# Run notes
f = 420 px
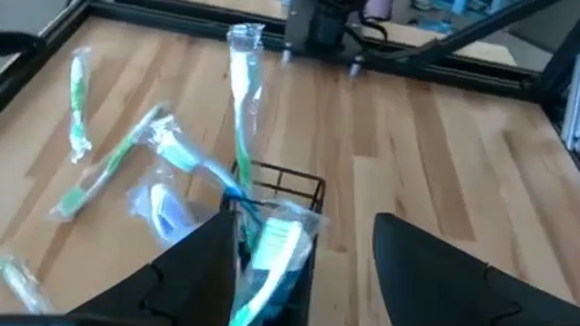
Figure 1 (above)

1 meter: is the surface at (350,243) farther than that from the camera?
no
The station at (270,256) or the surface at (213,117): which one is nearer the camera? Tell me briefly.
The station at (270,256), it seems.
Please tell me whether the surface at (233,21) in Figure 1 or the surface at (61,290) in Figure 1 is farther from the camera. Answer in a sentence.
That would be the surface at (233,21) in Figure 1.
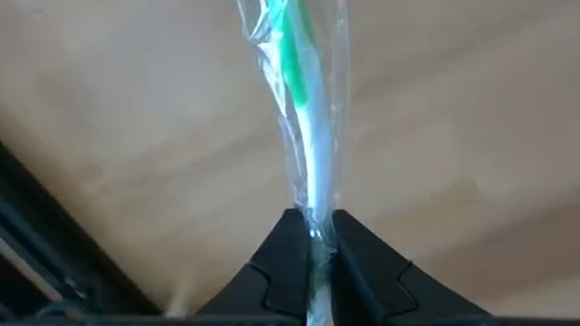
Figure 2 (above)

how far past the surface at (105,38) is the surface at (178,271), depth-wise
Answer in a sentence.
My estimate is 0.058 meters.
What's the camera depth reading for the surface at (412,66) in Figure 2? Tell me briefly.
Estimated at 0.143 meters.
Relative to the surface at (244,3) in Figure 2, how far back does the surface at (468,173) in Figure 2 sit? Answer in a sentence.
The surface at (468,173) in Figure 2 is farther by 0.026 meters.
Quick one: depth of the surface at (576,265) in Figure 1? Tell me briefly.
0.454 meters, roughly.
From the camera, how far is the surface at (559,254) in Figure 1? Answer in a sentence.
Its depth is about 0.461 meters.
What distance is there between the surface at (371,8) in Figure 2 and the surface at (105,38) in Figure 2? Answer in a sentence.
That's roughly 0.093 meters.
